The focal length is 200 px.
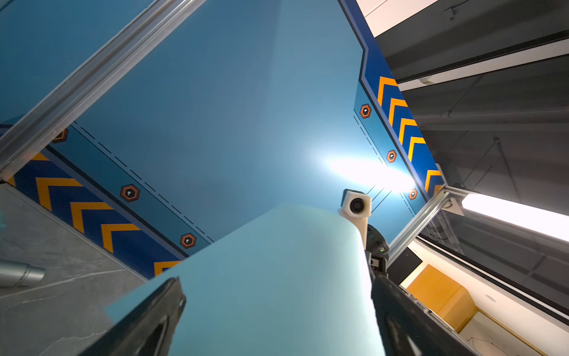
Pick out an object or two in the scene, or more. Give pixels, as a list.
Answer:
- lifted paper [271, 277]

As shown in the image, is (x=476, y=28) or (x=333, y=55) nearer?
(x=333, y=55)

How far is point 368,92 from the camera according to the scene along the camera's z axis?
0.650 metres

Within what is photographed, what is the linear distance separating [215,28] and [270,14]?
15.1 cm

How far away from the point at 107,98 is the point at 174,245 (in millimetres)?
391

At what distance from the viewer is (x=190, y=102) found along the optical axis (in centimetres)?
52.2

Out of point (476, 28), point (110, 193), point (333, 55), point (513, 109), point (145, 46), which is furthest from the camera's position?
point (476, 28)

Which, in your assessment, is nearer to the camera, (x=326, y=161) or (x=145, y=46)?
(x=145, y=46)

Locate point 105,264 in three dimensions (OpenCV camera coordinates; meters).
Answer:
(-0.388, 0.189, 0.448)

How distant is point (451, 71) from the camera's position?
1445 mm

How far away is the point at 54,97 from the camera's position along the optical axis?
420 millimetres

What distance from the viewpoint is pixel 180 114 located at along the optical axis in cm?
52.1

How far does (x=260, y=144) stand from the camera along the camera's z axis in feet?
1.942

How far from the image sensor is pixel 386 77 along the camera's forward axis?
2.152 ft

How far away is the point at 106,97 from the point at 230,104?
0.945 ft

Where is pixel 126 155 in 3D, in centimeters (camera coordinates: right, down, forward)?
(-38.5, -4.7, 50.6)

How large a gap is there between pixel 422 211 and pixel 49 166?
1188mm

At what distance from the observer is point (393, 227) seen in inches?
31.29
